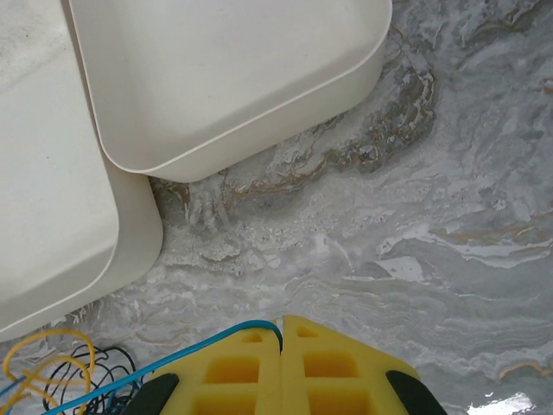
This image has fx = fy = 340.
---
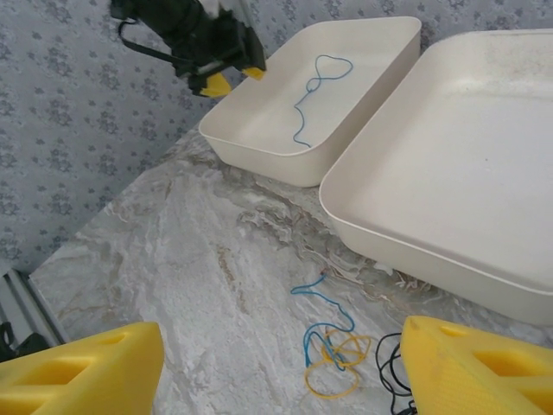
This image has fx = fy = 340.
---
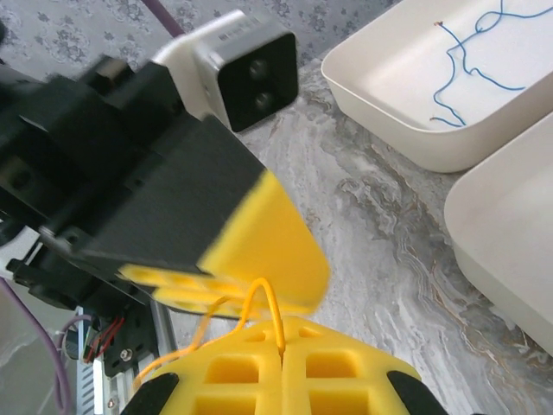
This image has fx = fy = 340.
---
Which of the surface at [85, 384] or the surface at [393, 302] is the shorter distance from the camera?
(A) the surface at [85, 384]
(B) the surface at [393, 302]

(B)

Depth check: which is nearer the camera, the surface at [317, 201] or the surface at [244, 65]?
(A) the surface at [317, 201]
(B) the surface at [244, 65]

(B)

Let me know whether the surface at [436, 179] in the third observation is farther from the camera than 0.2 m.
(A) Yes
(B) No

(A)

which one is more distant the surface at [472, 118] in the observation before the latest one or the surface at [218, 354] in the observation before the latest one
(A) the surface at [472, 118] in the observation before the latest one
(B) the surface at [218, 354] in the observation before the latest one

(A)

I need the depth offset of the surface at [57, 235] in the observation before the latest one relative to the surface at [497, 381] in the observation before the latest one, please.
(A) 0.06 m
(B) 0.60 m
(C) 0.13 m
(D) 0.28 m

(B)

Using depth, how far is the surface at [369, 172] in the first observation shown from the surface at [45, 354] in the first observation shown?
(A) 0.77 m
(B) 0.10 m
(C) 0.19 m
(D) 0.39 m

(D)

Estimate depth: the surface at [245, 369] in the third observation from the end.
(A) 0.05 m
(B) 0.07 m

(B)

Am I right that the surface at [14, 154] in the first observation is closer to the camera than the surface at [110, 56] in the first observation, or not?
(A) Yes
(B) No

(B)

